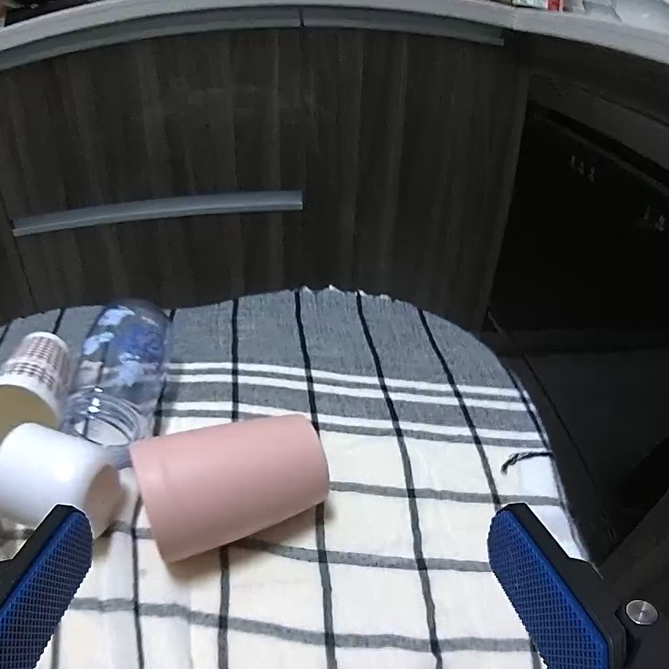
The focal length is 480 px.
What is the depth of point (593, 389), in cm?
62.9
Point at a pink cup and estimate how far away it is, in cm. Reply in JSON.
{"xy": [210, 484], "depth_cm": 24.9}
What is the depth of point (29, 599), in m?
0.077
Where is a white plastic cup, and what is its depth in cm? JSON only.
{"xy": [28, 389], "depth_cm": 29.8}
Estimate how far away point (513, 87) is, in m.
0.709
